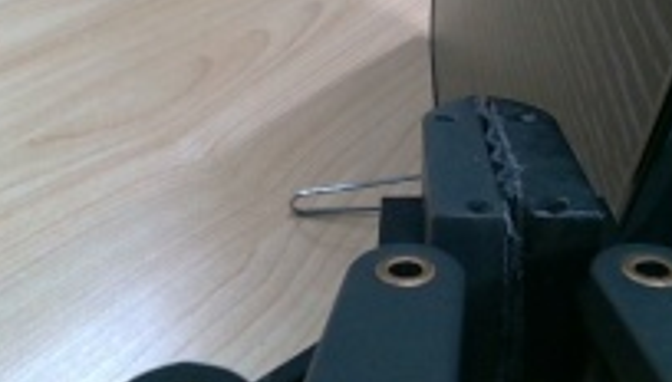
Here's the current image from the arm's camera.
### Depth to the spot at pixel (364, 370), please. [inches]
It's 2.5 in away.

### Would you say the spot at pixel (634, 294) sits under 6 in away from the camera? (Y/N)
Y.

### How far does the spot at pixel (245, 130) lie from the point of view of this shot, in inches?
Around 13.6 in.

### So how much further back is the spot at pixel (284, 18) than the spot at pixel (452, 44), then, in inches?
That's about 3.2 in.

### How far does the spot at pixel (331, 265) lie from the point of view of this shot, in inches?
The depth is 12.2 in.

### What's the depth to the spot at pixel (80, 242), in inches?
The spot at pixel (80, 242) sits about 11.2 in away.

